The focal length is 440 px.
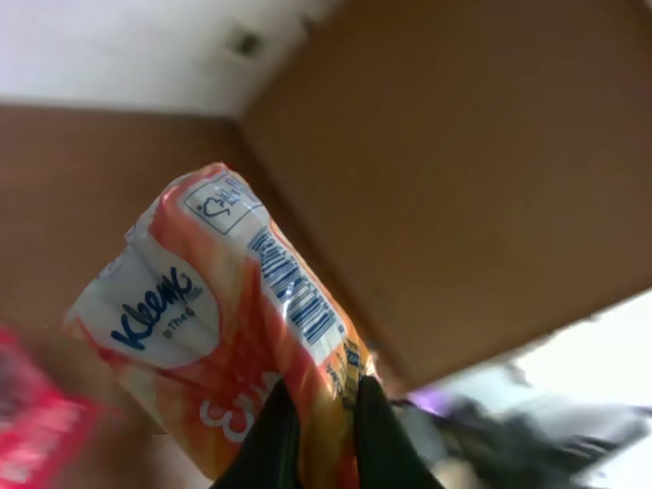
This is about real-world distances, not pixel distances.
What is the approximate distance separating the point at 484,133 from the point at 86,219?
800 mm

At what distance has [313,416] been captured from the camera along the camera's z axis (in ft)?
0.265

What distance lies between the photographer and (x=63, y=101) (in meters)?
0.761

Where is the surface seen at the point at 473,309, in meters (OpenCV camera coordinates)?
(0.370, 0.162, 1.099)

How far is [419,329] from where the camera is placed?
1163 millimetres

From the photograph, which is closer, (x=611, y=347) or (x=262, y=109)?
(x=262, y=109)

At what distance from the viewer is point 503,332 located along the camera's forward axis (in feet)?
3.600

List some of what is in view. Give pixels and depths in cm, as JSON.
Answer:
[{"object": "pack", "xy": [222, 340], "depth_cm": 9.4}]

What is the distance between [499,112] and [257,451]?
3.319 ft

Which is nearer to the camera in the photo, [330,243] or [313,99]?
[313,99]

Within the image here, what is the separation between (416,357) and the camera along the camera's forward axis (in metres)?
1.192

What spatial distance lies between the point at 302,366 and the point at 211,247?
31 mm

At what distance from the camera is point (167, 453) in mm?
565

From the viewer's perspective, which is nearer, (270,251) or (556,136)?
(270,251)

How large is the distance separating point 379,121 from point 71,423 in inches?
33.31

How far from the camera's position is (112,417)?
53.8 cm

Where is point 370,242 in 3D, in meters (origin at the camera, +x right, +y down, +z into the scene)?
(0.113, -0.005, 1.129)

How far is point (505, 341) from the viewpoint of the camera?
3.615ft
